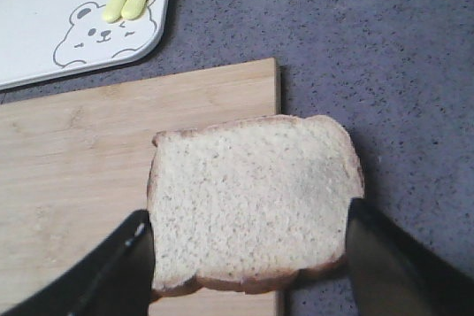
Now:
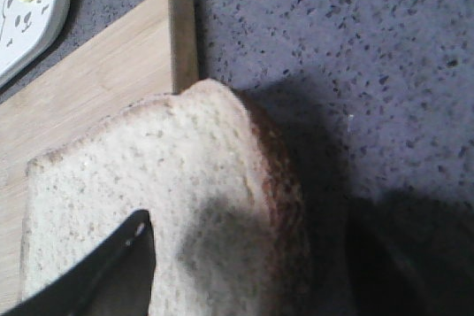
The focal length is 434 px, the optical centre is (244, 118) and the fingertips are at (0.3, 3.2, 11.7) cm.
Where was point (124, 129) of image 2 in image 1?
[256, 128]
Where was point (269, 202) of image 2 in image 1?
[360, 177]
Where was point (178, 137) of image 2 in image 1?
[300, 139]
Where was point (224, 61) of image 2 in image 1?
[299, 111]
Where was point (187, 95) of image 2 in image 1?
[309, 119]
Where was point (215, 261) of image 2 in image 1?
[324, 200]
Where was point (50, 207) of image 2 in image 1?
[181, 163]
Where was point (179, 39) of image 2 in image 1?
[278, 90]
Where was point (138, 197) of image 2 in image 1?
[268, 165]
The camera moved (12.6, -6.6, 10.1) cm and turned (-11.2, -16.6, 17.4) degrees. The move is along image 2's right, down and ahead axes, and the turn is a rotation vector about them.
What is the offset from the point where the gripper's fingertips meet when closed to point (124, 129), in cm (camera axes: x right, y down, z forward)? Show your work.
Same point in image 1: (256, 128)
Lens distortion: small
Corrected for the turn = (256, 128) rotated by (11.2, 16.6, -17.4) degrees = (375, 17)
Disparity in x = 375 - 124 = 251 px
Pixels from centre = 375 - 244 = 131 px
Depth = (focal length * move right - pixels from centre * move ahead) / disparity = (434 * 12.6 - 131 * 10.1) / 251 = (5468.4 - 1323.1) / 251 = 4145.3 / 251 = 16.5 cm
Right of the camera = (x - centre x) * depth / focal length = (124 - 244) * 16.5 / 434 = -4.6 cm
Down from the camera = (y - centre y) * depth / focal length = (129 - 118) * 16.5 / 434 = 0.4 cm
Offset = (right, down, depth) - fingertips = (-4.6, 0.4, 16.5) - (0.3, 3.2, 11.7) = (-4.9, -2.8, 4.8) cm
If I closed now, would that point be between the fingertips? no
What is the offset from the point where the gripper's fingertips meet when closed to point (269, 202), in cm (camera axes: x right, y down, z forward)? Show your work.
Same point in image 1: (360, 177)
Lens distortion: small
Corrected for the turn = (360, 177) rotated by (11.2, 16.6, -17.4) degrees = (510, 31)
Disparity in x = 510 - 269 = 241 px
Pixels from centre = 510 - 244 = 266 px
Depth = (focal length * move right - pixels from centre * move ahead) / disparity = (434 * 12.6 - 266 * 10.1) / 241 = (5468.4 - 2686.6) / 241 = 2781.8 / 241 = 11.5 cm
Right of the camera = (x - centre x) * depth / focal length = (269 - 244) * 11.5 / 434 = 0.7 cm
Down from the camera = (y - centre y) * depth / focal length = (202 - 118) * 11.5 / 434 = 2.2 cm
Offset = (right, down, depth) - fingertips = (0.7, 2.2, 11.5) - (0.3, 3.2, 11.7) = (0.4, -1.0, -0.2) cm
If I closed now, would that point be between the fingertips? yes
